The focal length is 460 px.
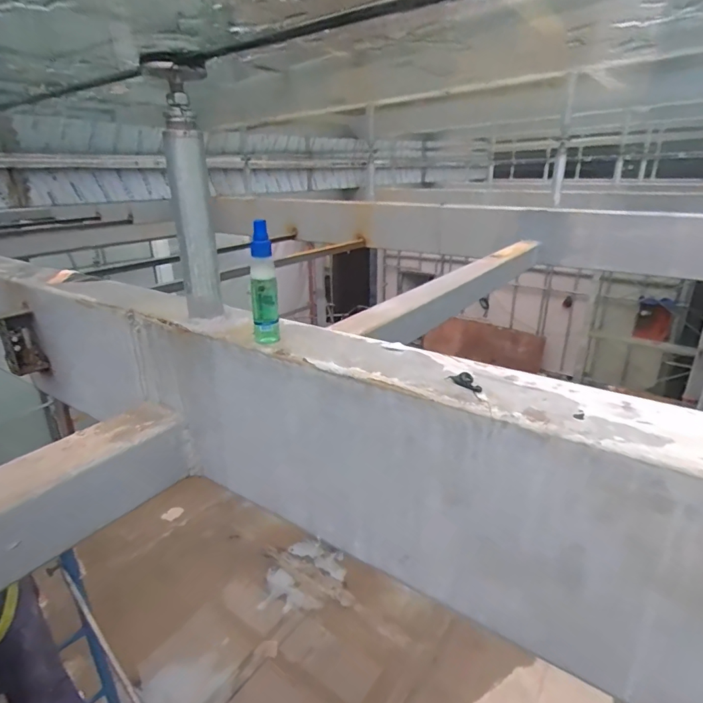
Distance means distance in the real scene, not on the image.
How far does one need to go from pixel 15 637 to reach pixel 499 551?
148.3cm

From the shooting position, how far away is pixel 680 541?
1.056 ft

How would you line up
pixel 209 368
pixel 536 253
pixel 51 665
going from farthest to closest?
pixel 536 253, pixel 51 665, pixel 209 368

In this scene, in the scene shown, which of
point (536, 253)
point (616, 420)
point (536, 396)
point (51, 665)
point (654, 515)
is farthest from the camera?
point (536, 253)

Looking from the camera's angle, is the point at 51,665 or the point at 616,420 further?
the point at 51,665

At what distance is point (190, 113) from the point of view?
530 mm

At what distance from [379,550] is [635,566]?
0.250 meters

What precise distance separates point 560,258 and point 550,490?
1981 mm

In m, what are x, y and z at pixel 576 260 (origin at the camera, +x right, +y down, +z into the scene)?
(1.023, -0.412, 2.087)

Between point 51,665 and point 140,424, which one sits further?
point 51,665

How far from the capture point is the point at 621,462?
33.0cm

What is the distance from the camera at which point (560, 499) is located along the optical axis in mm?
366

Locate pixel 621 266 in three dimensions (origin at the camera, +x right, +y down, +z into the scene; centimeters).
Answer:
(117.4, -37.1, 199.9)

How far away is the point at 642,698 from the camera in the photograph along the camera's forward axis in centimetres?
37.9

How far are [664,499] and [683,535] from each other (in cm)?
2.8

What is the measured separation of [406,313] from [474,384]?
2.461 ft

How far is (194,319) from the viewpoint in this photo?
0.616 m

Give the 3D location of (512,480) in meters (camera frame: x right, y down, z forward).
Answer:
(0.135, 0.108, 0.386)

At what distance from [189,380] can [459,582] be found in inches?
16.82

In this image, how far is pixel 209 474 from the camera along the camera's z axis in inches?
26.07

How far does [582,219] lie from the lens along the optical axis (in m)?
2.002

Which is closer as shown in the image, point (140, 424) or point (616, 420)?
point (616, 420)

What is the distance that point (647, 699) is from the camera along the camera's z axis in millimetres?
377
